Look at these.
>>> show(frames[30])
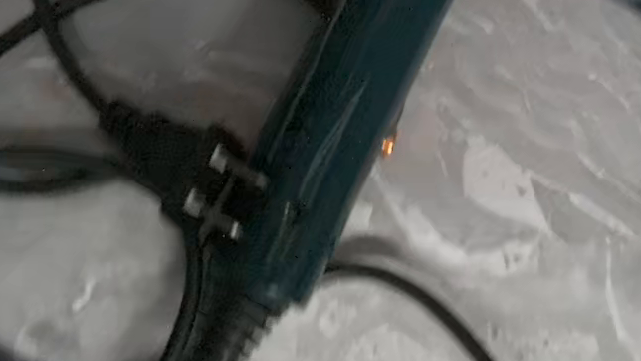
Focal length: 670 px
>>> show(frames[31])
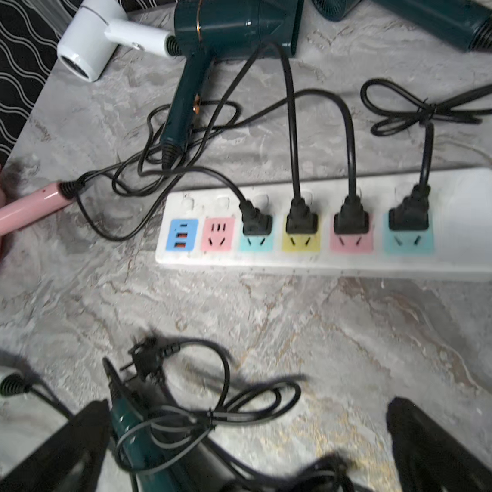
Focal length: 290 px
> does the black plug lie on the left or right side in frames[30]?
left
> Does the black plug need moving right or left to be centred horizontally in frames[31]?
left
